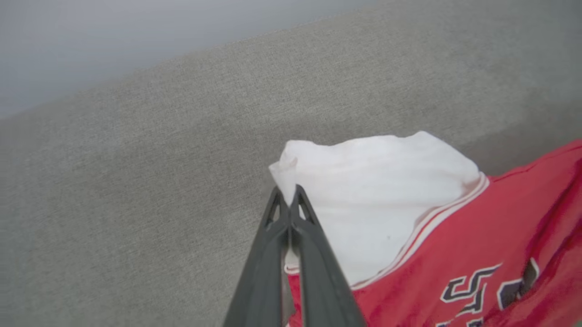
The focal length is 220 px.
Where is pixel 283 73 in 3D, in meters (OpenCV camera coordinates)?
(-0.007, -0.090, 0.234)

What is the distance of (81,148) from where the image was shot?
0.202 meters

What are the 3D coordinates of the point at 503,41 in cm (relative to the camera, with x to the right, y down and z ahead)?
(27.8, -15.4, 27.3)

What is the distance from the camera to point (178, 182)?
20.2 centimetres

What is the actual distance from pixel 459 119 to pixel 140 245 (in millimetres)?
340

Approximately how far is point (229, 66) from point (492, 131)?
0.968ft

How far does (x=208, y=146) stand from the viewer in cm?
21.0

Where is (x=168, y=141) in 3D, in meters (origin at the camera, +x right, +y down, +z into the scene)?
(-0.115, -0.016, 0.209)

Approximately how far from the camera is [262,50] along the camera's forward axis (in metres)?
0.240

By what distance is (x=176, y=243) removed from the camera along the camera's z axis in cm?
19.3

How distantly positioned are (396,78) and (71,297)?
14.84 inches

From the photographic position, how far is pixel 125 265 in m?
0.187

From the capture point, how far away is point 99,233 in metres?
0.190

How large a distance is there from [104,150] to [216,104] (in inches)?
4.41

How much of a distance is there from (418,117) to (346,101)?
0.078 meters

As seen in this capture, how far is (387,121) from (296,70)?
109mm

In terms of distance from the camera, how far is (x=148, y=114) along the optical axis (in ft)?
0.700

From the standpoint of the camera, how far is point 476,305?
0.193m
